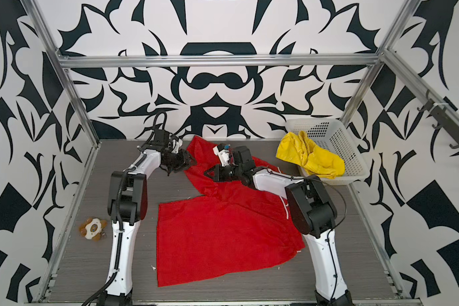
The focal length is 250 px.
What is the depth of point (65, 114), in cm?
104.1
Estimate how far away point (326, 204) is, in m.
0.622
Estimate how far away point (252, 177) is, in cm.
80.6
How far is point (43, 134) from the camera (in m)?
0.892
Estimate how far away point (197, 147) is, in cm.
118.0
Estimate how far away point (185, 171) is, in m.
1.089
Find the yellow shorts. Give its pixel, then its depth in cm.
(296, 147), 104.0 cm
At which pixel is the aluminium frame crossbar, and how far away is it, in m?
(378, 58), 0.944 m
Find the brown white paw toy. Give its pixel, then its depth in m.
(93, 228), 0.911 m
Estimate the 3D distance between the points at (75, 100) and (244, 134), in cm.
79.0
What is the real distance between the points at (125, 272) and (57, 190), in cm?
50.0
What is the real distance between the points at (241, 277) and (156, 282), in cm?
28.2
